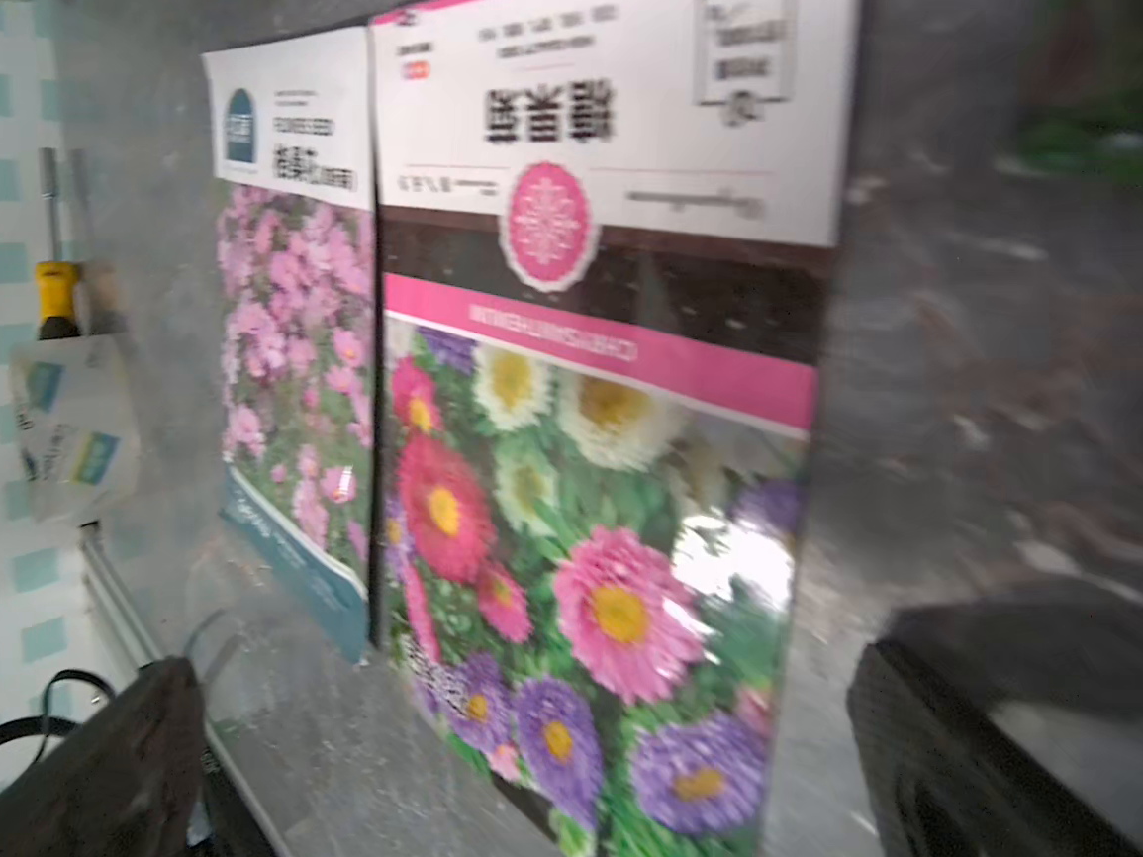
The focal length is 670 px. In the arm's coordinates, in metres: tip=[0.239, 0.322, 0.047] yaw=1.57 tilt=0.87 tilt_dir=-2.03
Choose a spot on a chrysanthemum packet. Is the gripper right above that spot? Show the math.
Chrysanthemum packet: pixel (618, 100)
Going straight down, the gripper lands at: (677, 617)
Gap right in the picture ≈ -0.014 m
Gap up in the picture ≈ 0.086 m
Picture right, in the arm's axes = (cos(yaw), sin(yaw)) = (cos(1.57), sin(1.57)) = (0.001, 1.000)
Picture up, in the arm's axes = (-sin(yaw), cos(yaw)) = (-1.000, 0.001)
Move = gap right × picture right + gap up × picture up = -0.014 × (0.001, 1.000) + 0.086 × (-1.000, 0.001) = (-0.086, -0.014) m
New position = tip + move = (0.239, 0.322) + (-0.086, -0.014) = (0.153, 0.308) m
Distance to move = √((-0.086)² + (-0.014)²) = 0.087 m
Lined up (within 0.02 m)? 0.087 ≥ 0.02, so no
